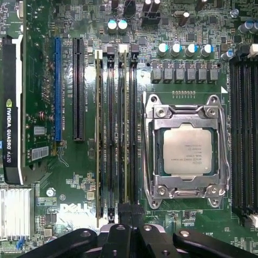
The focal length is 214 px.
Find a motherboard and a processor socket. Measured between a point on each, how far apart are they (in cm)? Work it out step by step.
Motherboard: at (52, 177), depth: about 19.0 cm
Processor socket: at (187, 150), depth: about 18.7 cm
Gap across the image: about 12.1 cm
Depth gap = 19.0 - 18.7 = 0.3 cm
Total distance = sqrt(gap across the image^2 + depth gap^2) = sqrt(12.1^2 + 0.3^2) = 12.1 cm
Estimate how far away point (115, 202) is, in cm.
18.7
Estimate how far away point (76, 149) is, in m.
0.191
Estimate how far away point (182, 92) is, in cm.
19.5
